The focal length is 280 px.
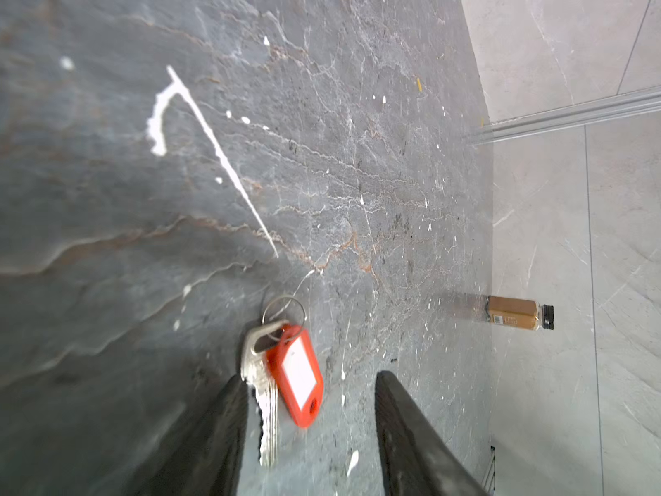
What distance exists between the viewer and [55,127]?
0.058 meters

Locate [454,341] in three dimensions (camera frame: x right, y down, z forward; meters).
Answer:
(0.156, 0.110, 0.370)

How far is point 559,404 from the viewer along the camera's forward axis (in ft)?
2.093

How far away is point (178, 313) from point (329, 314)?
3.11 inches

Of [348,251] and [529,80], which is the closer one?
[348,251]

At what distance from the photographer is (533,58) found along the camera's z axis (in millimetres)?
547

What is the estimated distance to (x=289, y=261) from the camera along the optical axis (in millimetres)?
120

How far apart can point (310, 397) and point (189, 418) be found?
0.052m

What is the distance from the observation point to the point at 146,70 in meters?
0.072

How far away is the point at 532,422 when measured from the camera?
0.657 meters

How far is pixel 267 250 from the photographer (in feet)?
0.360

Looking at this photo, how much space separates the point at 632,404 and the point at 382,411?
777 mm

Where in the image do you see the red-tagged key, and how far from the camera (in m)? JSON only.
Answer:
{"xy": [295, 373], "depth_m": 0.114}

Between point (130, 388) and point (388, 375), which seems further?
point (388, 375)

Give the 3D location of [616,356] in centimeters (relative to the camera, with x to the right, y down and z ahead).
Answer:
(56.9, 20.2, 60.3)

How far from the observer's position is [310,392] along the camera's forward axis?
0.122m

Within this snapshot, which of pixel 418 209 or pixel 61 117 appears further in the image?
pixel 418 209

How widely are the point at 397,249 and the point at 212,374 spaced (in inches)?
6.26
